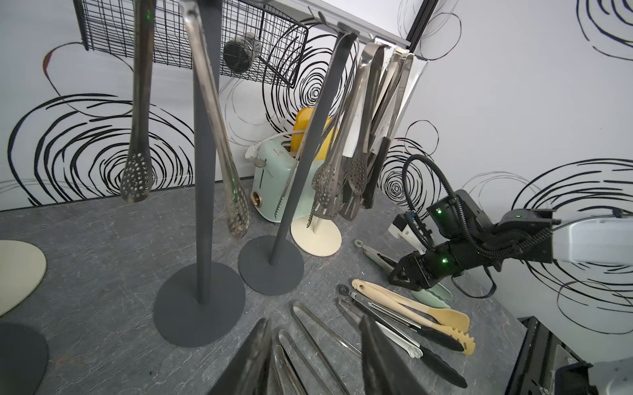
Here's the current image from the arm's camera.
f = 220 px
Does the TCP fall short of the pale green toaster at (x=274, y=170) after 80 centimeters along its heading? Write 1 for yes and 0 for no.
0
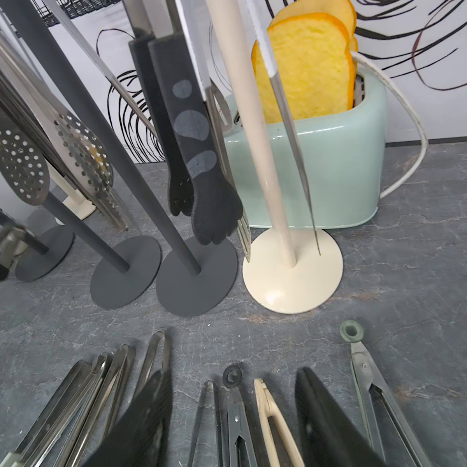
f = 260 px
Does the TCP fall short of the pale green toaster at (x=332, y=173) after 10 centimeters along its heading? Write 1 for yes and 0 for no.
1
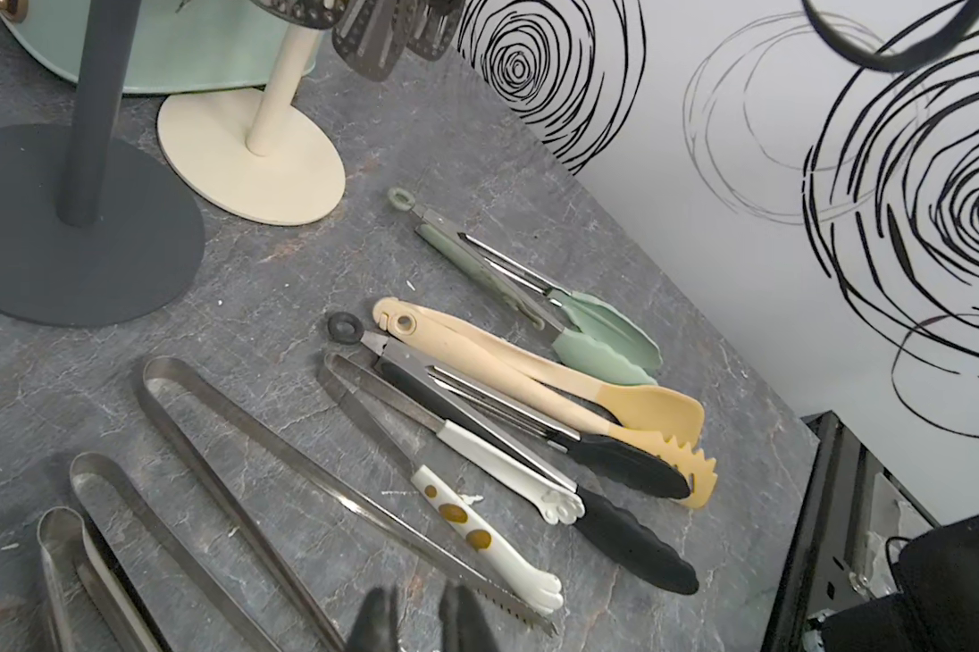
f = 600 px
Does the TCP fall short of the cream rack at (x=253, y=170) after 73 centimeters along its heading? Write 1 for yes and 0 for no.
0
